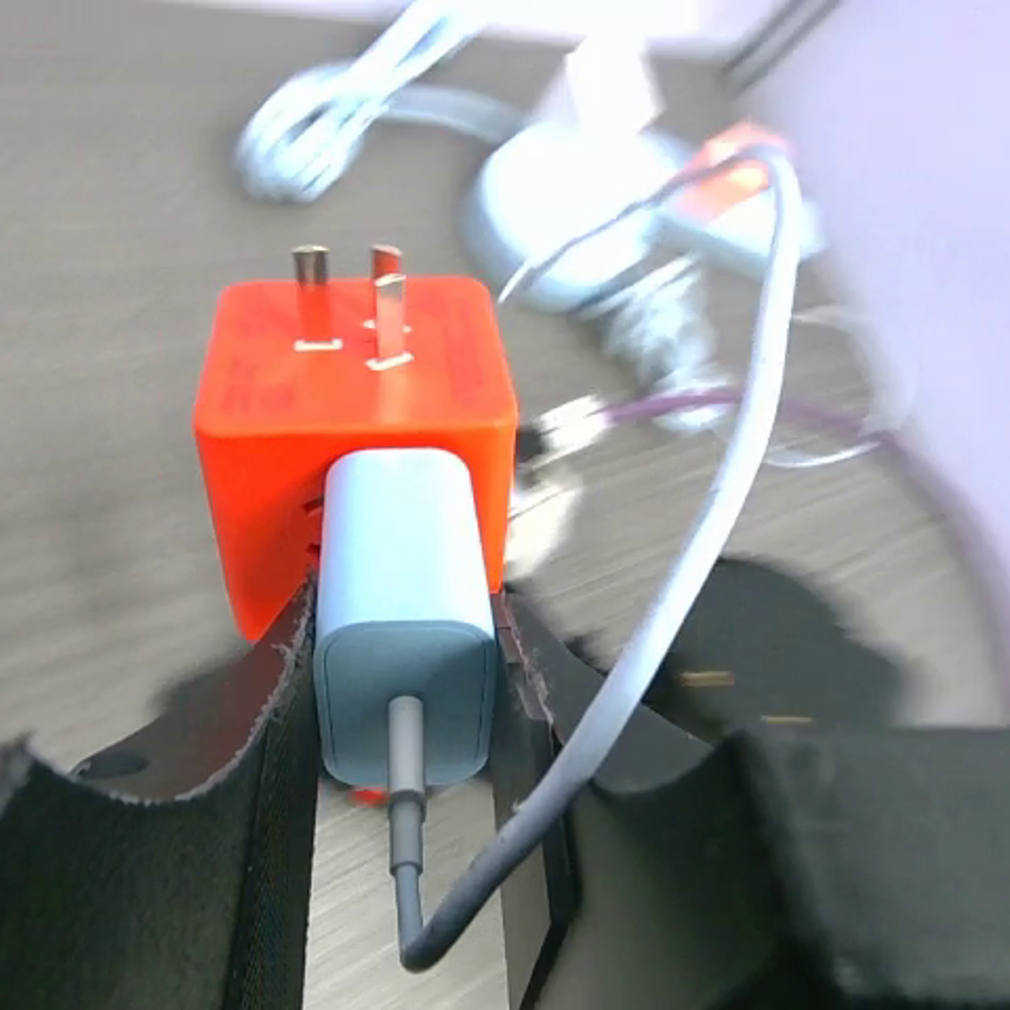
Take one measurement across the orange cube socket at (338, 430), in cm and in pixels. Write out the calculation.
Physical size ≈ 5.9 cm
Edge pixels: (201, 460), (514, 393)
Size in the image = √((514 - 201)² + (460 - 393)²) = 320 px
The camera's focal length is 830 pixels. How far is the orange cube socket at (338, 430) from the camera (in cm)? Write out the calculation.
Depth = focal length · physical size / size in the image = 830 · 5.9 / 320 = 15.3 cm
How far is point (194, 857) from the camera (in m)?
0.054
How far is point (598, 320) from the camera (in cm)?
48.6
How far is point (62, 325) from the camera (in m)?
0.349
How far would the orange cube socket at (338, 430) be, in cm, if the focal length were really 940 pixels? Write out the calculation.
Depth = focal length · physical size / size in the image = 940 · 5.9 / 320 = 17.3 cm
